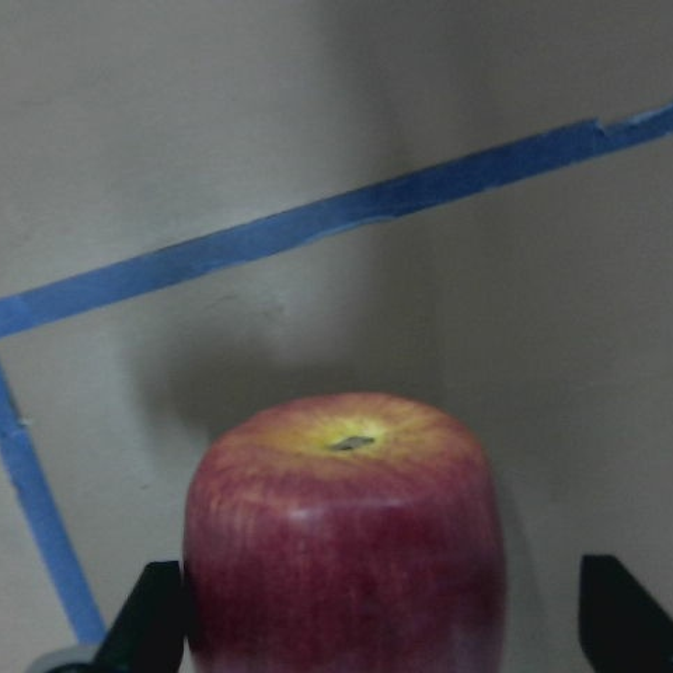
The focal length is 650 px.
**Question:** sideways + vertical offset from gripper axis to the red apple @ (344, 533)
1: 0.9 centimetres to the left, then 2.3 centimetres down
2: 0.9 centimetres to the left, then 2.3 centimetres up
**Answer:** 2

